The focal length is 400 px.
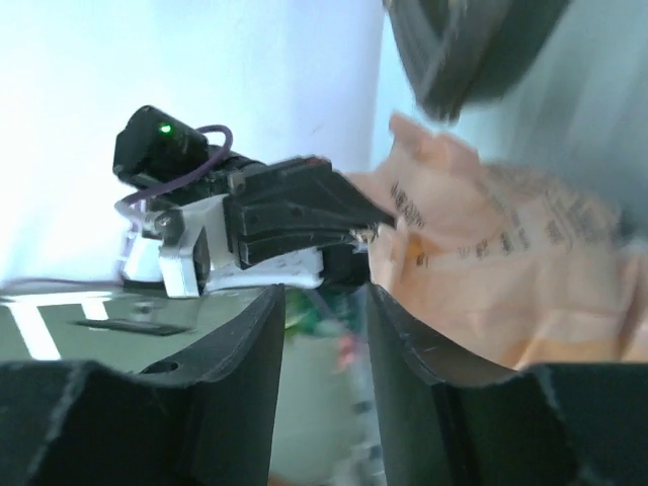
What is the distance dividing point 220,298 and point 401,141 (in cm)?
75.5

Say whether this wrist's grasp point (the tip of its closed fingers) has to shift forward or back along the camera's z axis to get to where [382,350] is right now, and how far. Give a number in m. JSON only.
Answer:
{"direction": "back", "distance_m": 0.044}

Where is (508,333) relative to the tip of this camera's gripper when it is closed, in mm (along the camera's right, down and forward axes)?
(96, 30, 58)

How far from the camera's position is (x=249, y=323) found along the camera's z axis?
0.101m

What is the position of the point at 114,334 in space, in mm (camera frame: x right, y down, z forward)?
(-538, 225, 990)

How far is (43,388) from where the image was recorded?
0.033 m

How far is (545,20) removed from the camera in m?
0.309

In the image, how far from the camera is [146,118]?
0.313m

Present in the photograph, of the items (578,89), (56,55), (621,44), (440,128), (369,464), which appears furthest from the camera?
(369,464)

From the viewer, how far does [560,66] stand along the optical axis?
1.027 feet

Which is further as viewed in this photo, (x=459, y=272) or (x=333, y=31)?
(x=333, y=31)

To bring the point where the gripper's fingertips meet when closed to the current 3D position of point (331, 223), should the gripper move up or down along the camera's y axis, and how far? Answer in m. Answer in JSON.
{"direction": "up", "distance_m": 0.034}

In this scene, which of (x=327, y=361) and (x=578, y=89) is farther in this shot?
(x=327, y=361)

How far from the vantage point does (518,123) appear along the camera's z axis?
36.8 centimetres

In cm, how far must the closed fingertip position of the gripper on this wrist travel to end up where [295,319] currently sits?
99.3

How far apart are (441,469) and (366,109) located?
2.943 feet

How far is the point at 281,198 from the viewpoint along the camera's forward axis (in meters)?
0.306

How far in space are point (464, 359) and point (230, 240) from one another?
10.01 inches

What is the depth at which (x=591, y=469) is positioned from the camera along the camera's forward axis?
0.094 feet

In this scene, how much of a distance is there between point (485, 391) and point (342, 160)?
93.3 cm

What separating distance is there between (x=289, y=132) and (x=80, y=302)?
0.658 meters

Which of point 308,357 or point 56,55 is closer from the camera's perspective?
point 56,55

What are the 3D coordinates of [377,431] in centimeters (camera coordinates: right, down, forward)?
(11.4, 43.5, 91.9)

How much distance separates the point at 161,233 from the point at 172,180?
0.079 meters

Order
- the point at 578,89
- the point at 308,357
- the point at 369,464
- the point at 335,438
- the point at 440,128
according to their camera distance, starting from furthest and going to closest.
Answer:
the point at 335,438
the point at 308,357
the point at 369,464
the point at 440,128
the point at 578,89

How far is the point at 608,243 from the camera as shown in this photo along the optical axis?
0.221 m

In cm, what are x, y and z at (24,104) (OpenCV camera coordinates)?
(-59.7, -27.7, 77.0)
